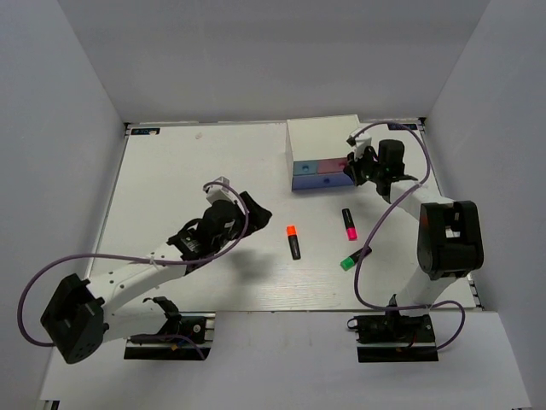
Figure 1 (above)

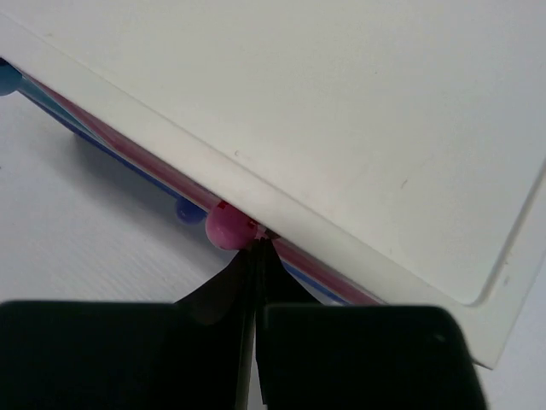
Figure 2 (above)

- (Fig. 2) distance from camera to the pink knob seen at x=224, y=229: 119 mm
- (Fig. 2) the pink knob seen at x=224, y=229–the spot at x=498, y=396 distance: 244 mm
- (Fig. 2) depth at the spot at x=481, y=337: 93 mm
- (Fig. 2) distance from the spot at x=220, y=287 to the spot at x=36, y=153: 227 mm
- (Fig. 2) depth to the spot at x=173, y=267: 233 mm
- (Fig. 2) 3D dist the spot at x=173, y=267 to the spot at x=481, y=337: 191 mm
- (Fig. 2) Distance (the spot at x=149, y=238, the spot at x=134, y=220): 17 mm
